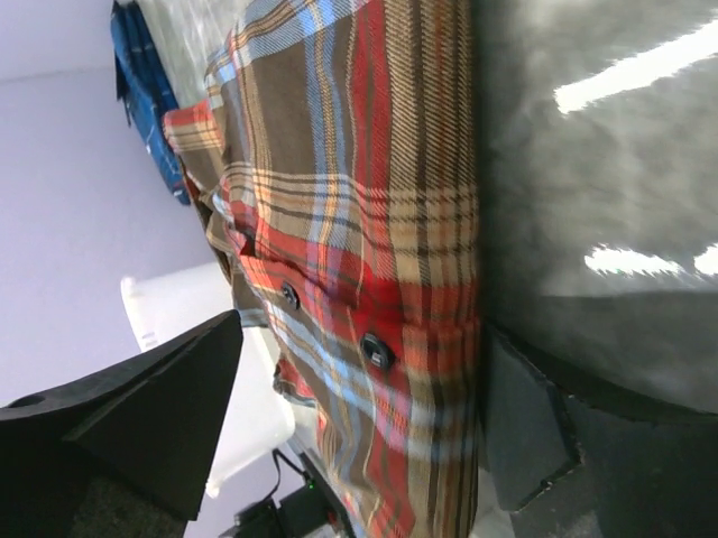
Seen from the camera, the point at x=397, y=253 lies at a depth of 11.0 centimeters.
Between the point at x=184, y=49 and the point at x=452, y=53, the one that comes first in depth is the point at x=452, y=53.
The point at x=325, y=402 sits 18.3 centimeters from the camera.
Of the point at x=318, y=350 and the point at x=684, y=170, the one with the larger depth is the point at x=318, y=350.
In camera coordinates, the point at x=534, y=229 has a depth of 11.2 centimeters.
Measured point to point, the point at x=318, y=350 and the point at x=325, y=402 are 2.7 centimeters apart.
